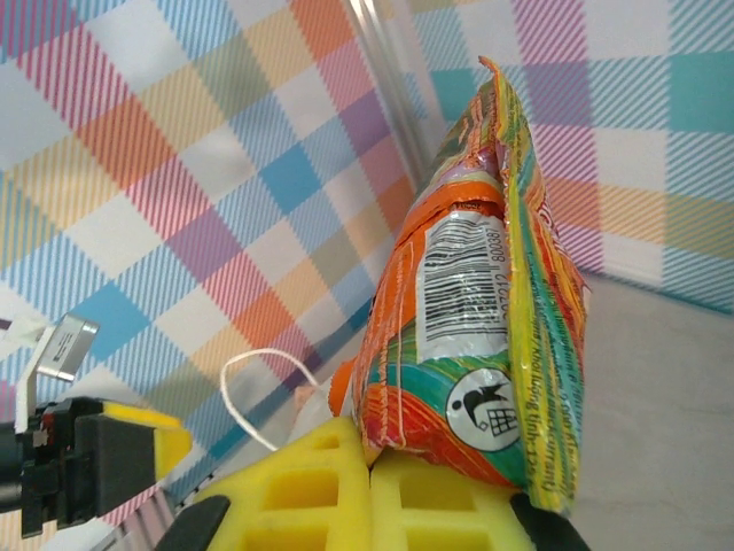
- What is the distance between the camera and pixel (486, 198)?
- 9.3cm
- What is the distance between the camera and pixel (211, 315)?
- 72.3cm
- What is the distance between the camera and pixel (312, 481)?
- 7.1cm
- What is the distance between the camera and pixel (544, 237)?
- 8.8cm
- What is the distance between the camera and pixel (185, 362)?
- 71.8cm
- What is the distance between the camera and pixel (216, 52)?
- 61.2cm
